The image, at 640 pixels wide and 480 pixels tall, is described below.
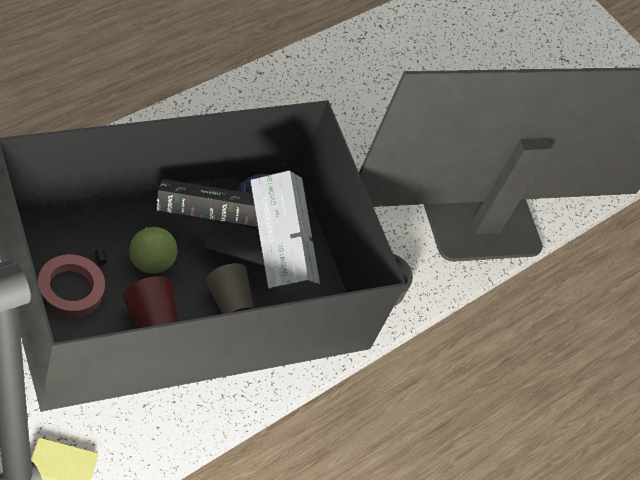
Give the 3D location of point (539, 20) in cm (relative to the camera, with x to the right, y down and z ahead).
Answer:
(48.9, -48.9, 311.9)

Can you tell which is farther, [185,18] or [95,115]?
[185,18]

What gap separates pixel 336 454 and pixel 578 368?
0.736 m

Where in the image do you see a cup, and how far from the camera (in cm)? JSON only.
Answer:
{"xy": [151, 302], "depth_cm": 236.7}

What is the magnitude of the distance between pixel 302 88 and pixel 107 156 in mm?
535

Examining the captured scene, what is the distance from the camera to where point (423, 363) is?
3.573 m

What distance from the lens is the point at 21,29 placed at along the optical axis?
12.683ft

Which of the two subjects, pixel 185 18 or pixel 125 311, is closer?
pixel 125 311

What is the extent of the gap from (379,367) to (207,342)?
51.30 inches

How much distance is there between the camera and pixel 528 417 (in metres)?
3.559

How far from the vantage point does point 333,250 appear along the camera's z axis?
2.604m

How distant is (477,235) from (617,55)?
26.37 inches

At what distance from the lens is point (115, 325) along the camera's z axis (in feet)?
7.932

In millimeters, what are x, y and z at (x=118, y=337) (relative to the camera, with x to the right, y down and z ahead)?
(-312, 151, 2168)

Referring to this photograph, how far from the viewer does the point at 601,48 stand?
3.118m

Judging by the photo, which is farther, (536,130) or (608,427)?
(608,427)

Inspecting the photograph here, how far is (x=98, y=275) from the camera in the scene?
7.997ft

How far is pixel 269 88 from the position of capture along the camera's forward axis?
9.225 ft

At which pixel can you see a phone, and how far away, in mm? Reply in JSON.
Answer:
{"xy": [235, 242], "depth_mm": 2512}
